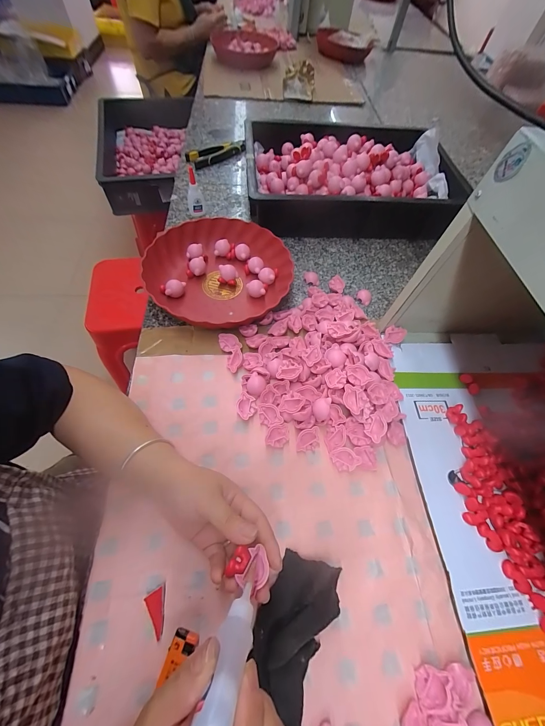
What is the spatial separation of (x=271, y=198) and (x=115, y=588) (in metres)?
0.57

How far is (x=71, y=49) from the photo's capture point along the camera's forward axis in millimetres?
1694

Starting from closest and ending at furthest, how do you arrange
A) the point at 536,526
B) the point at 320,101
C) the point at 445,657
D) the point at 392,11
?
1. the point at 445,657
2. the point at 536,526
3. the point at 320,101
4. the point at 392,11

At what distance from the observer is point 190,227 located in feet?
1.57

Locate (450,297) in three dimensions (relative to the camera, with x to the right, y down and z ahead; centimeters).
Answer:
(24.7, -9.2, 38.0)

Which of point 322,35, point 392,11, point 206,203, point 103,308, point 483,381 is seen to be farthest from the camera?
point 392,11

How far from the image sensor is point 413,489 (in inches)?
13.28

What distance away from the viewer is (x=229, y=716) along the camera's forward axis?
0.14 m

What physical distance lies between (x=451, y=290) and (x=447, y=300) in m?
0.02

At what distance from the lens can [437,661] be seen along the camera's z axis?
265 millimetres

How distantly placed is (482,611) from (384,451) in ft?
0.56

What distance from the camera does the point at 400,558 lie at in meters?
0.31

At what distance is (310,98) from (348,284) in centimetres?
76.3

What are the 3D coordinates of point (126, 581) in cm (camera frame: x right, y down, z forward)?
(-15.0, 22.4, 28.0)

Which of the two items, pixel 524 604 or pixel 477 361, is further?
pixel 477 361

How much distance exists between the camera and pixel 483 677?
25.5 centimetres

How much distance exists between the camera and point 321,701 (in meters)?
0.25

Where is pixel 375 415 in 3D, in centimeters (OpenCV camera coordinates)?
(13.2, 6.7, 35.1)

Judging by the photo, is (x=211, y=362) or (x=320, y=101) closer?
(x=211, y=362)

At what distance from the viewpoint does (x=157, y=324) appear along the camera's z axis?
1.428 feet

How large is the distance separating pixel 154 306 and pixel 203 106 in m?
0.77

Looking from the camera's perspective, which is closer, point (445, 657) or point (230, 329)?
point (445, 657)

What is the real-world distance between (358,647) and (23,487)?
1.155 feet
